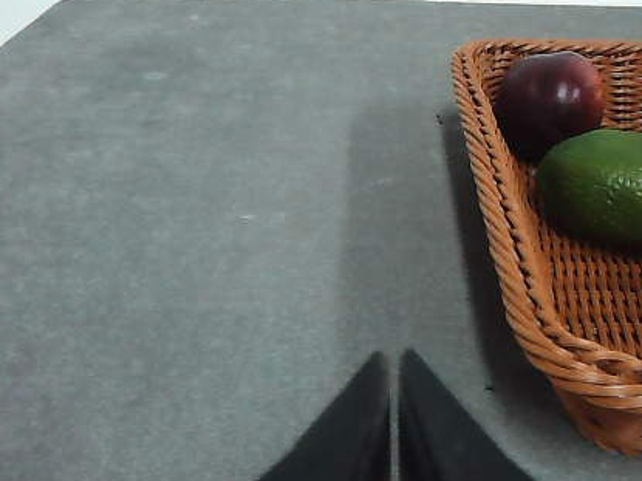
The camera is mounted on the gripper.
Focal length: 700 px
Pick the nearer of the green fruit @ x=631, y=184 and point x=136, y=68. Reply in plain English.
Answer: Of the two, the green fruit @ x=631, y=184 and point x=136, y=68, the one nearest the camera is the green fruit @ x=631, y=184.
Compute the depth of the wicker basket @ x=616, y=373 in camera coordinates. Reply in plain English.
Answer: Seen from the camera, the wicker basket @ x=616, y=373 lies at a depth of 19.9 cm.
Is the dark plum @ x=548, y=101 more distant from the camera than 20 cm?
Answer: Yes.
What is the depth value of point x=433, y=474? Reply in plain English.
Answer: Looking through the camera, point x=433, y=474 is about 8.4 cm away.
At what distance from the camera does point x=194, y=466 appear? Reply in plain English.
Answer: In this image, the depth of point x=194, y=466 is roughly 25.0 cm.
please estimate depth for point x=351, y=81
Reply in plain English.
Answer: Point x=351, y=81 sits 52.2 cm from the camera.
